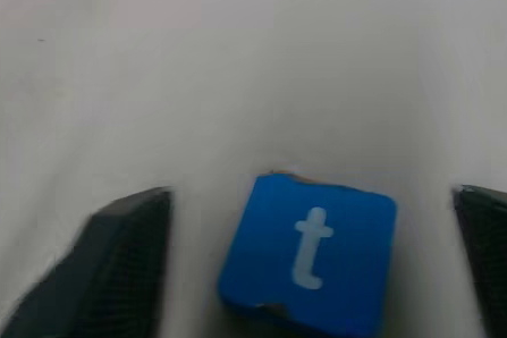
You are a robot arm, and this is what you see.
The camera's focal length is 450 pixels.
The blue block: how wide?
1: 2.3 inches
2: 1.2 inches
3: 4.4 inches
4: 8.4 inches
2
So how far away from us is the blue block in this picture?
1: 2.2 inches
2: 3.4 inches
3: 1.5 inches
2
